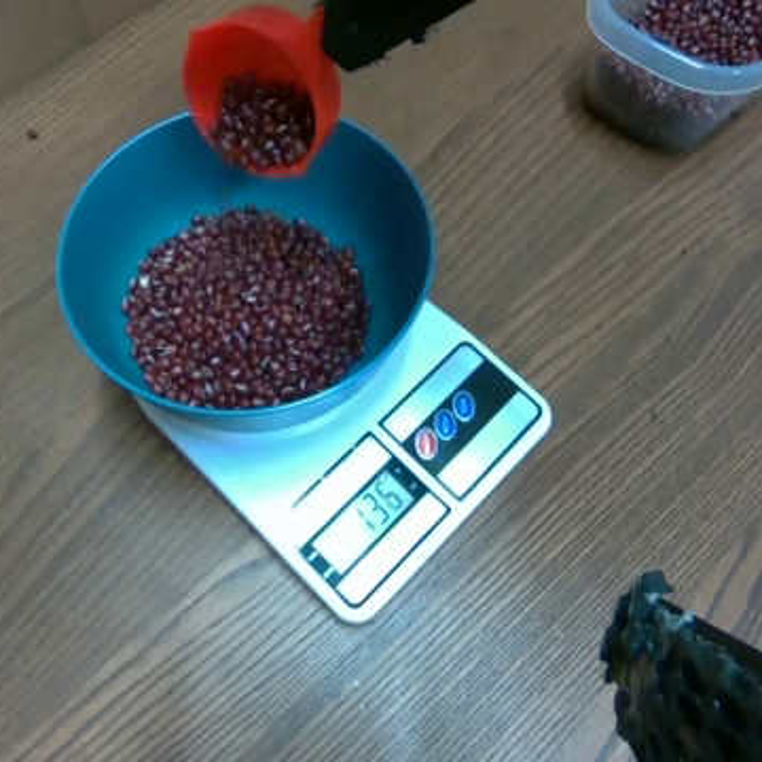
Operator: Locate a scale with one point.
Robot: (460, 458)
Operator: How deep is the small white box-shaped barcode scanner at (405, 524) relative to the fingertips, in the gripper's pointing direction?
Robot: I don't see a small white box-shaped barcode scanner.
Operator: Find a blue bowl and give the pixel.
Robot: (87, 252)
